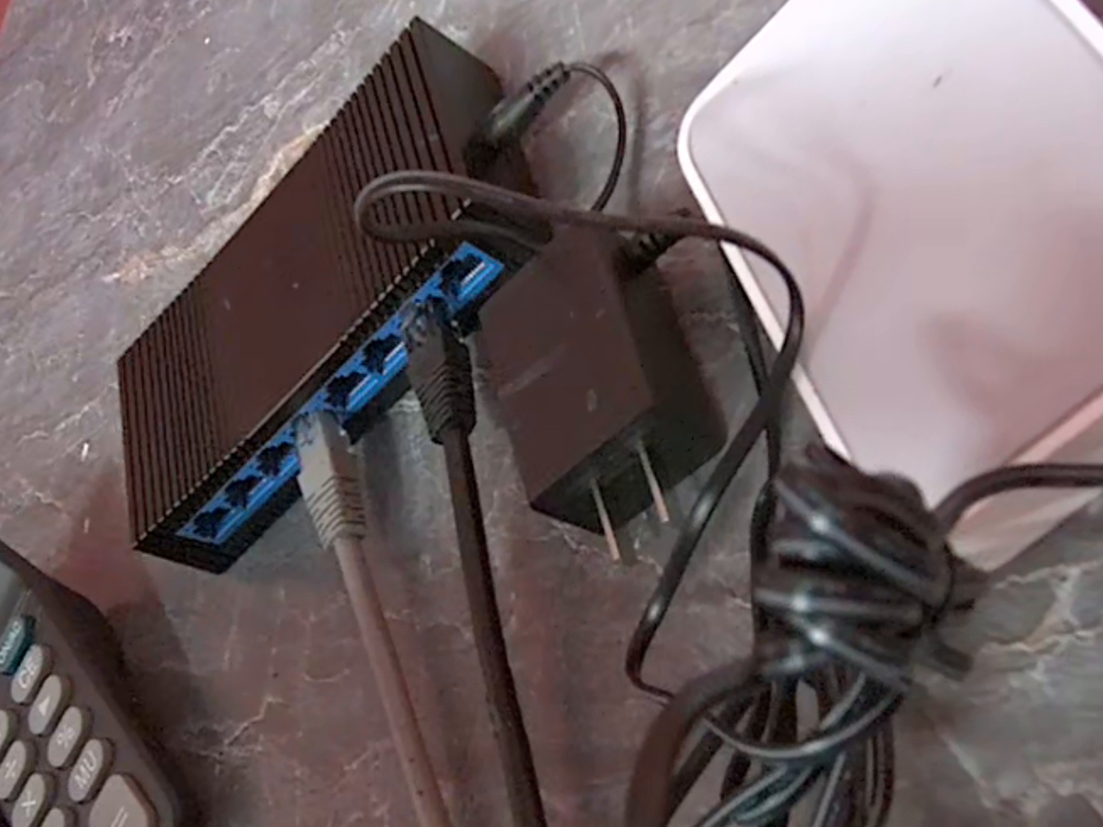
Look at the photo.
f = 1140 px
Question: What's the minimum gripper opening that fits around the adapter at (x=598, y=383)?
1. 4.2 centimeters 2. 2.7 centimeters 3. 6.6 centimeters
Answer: 1. 4.2 centimeters

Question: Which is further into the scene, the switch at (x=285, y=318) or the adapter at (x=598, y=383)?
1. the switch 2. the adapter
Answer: 1. the switch

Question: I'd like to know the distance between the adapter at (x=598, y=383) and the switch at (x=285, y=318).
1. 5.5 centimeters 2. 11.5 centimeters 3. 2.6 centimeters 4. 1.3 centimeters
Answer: 2. 11.5 centimeters

